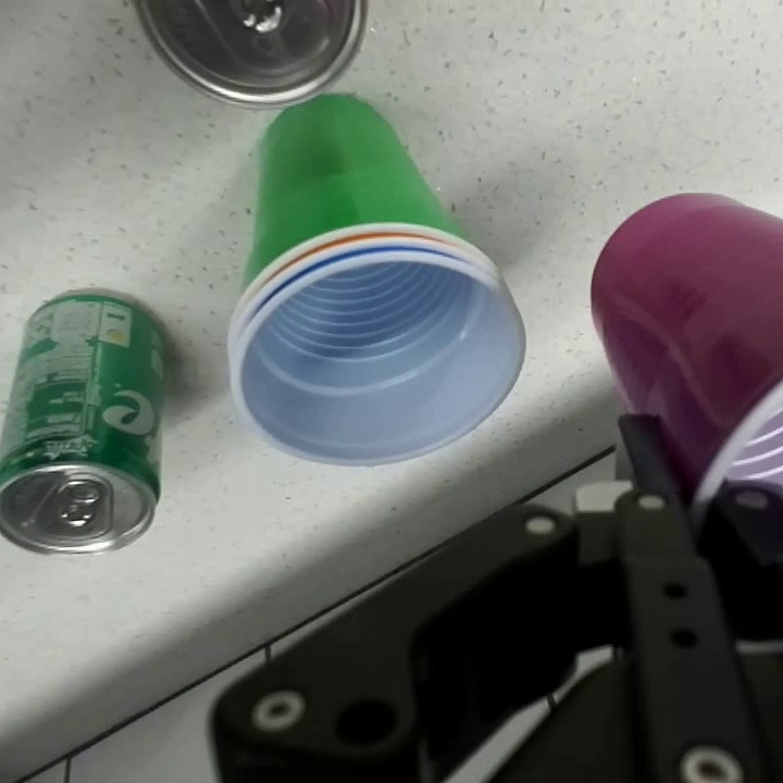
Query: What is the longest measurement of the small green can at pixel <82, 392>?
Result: 0.112 meters
